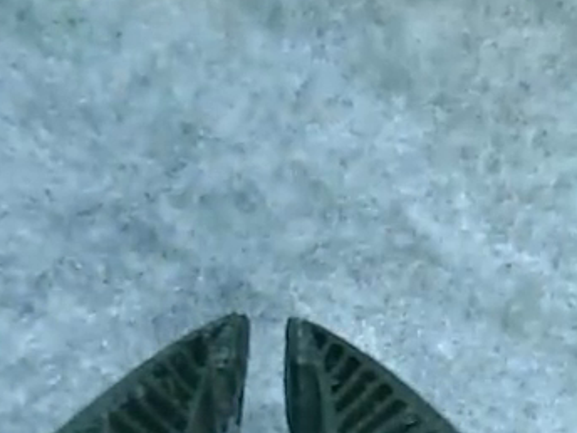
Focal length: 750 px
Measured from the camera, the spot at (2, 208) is 13 centimeters away.
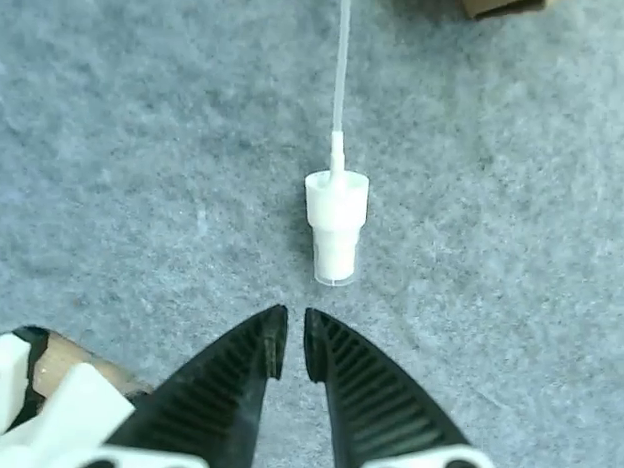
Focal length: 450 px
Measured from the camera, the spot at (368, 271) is 19 centimeters away.
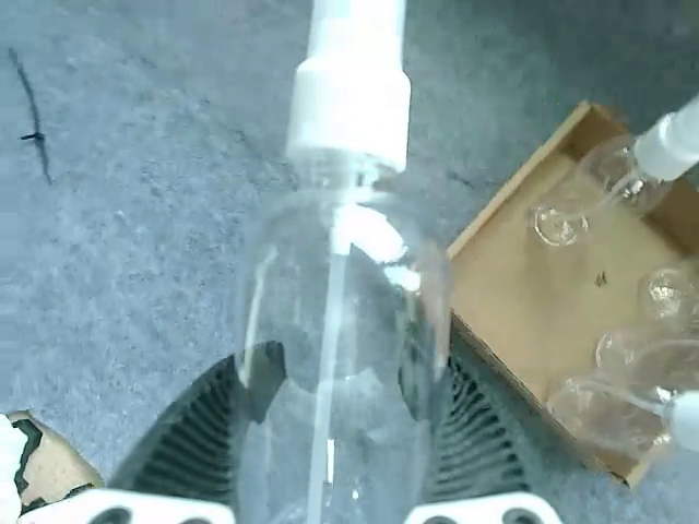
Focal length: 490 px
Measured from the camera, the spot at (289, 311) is 11 centimeters away.
